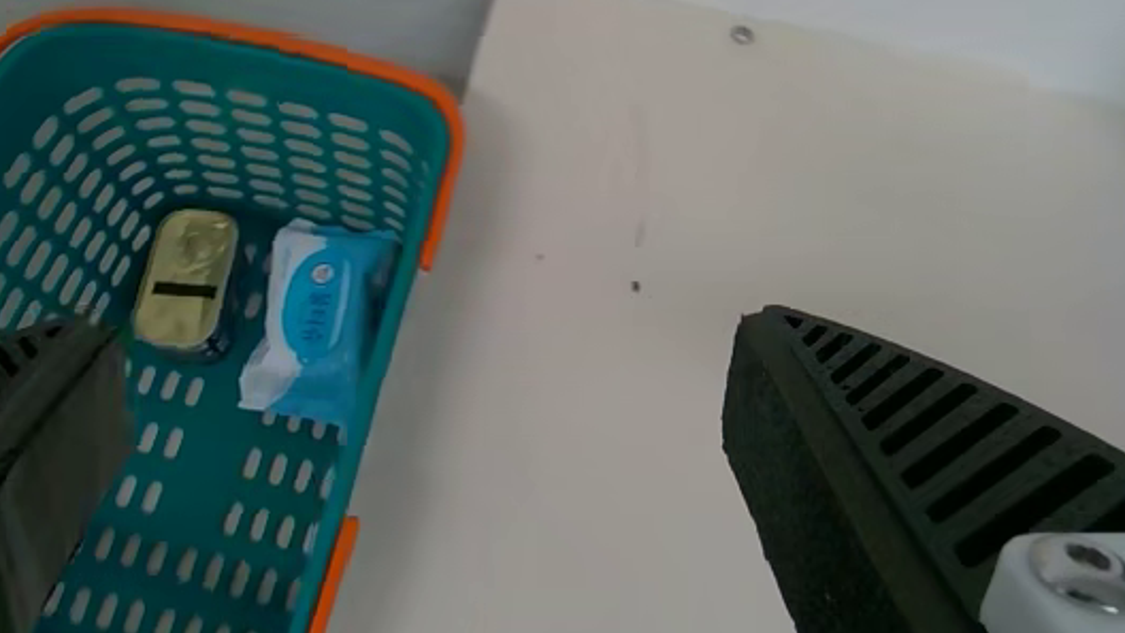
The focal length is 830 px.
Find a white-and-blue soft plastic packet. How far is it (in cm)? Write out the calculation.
Position in the image: (301, 371)
Opposite edges: (290, 417), (337, 229)
Apparent size = sqrt((337 - 290)**2 + (417 - 229)**2) = 194 px
Physical size ~ 13.4 cm
Distance from the camera = focal length * physical size / apparent size = 830 * 13.4 / 194 = 57.3 cm
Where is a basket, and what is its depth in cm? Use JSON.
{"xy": [92, 124], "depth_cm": 53.0}
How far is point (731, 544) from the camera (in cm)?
41.8
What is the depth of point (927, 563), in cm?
7.2
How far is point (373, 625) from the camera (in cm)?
39.4
